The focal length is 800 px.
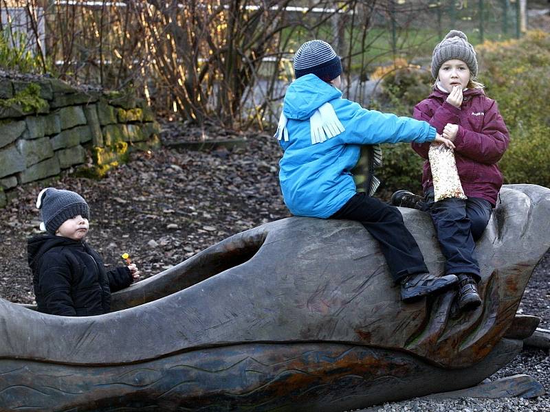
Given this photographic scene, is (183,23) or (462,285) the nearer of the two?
(462,285)

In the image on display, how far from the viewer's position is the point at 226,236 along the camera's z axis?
24.3ft

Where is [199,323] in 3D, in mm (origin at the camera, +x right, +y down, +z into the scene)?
(-321, 498, 3361)

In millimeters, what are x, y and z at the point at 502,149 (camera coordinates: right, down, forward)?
(1136, -283, 3977)

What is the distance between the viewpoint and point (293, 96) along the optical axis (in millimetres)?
3736

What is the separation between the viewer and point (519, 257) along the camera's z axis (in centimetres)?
378

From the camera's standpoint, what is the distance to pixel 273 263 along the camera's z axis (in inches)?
138

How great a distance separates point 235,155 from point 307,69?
6.37 meters

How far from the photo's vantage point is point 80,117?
344 inches

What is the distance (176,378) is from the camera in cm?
331

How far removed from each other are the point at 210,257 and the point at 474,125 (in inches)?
59.1

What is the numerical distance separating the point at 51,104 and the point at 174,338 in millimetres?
5453

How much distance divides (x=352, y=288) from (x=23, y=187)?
5.10 meters

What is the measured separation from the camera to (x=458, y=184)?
3.90m

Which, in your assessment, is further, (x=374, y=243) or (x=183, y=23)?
(x=183, y=23)

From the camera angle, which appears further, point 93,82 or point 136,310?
point 93,82

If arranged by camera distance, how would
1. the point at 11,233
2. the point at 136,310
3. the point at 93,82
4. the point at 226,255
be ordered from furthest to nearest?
the point at 93,82
the point at 11,233
the point at 226,255
the point at 136,310

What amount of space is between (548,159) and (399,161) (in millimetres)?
1432

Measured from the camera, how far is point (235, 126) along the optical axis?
11195mm

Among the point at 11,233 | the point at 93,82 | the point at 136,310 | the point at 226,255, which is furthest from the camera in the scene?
the point at 93,82

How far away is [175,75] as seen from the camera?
35.2ft

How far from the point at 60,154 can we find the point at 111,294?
454cm

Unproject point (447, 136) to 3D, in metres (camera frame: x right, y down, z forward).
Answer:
(0.84, -0.34, 3.88)
